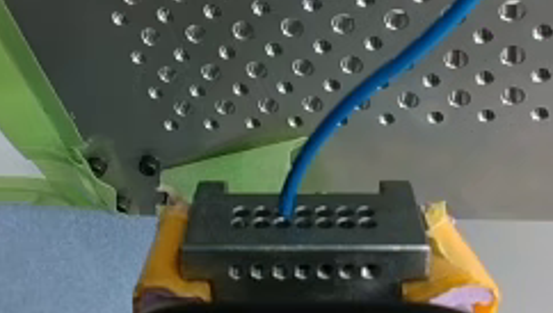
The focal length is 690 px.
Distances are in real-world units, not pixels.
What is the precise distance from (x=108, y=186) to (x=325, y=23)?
6.49 inches

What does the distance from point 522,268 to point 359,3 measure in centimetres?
18.7

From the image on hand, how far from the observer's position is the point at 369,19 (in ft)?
0.842

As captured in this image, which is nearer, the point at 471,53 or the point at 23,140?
the point at 471,53

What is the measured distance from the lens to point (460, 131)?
0.291 metres

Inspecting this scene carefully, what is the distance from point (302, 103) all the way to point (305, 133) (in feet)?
0.060

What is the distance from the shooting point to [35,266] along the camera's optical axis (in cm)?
45.3

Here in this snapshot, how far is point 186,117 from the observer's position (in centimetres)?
31.7

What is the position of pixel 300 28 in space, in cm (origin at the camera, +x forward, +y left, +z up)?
(26.9, -0.9, 5.0)

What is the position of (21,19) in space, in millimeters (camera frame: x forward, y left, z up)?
(293, 108, 58)

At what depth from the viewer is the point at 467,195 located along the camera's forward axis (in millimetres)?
320

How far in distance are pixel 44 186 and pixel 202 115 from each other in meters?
0.130

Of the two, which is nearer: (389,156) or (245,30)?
(245,30)

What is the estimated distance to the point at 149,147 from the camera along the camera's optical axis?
33.8 centimetres

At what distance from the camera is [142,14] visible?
0.909 feet

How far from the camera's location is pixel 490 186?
12.31 inches

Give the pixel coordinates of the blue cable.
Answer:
[444,26]
